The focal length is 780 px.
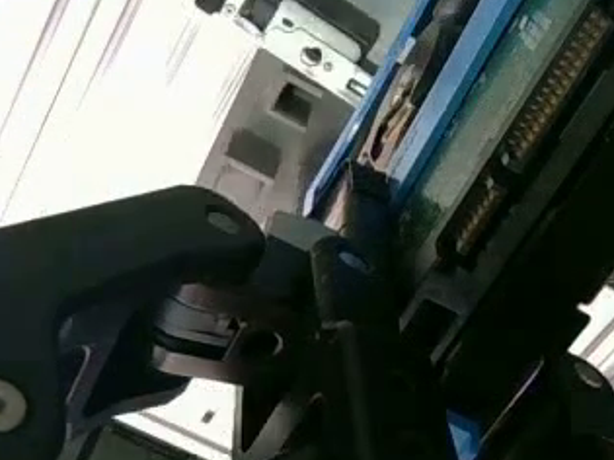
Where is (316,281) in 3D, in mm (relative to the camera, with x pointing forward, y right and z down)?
(113, 2, 8)

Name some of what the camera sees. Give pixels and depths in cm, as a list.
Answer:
- disk (540, 45): 11.9 cm

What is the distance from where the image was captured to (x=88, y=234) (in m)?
0.098

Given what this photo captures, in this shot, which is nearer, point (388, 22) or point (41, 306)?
point (41, 306)

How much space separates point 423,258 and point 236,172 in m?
0.434

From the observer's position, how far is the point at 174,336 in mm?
109

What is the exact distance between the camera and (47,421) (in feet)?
0.235

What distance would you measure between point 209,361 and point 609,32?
7.2 cm

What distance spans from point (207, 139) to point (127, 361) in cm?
47.9

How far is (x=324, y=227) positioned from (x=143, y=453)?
1.677m

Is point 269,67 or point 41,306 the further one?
point 269,67

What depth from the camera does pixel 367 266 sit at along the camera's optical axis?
0.393 ft

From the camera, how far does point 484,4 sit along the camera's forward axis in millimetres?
153

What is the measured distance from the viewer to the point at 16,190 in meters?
0.602

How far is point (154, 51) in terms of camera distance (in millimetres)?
550

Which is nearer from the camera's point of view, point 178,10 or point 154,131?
point 178,10

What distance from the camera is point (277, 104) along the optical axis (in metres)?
0.551

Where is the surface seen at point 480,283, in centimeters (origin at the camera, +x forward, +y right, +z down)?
(11.8, 2.7, 0.8)
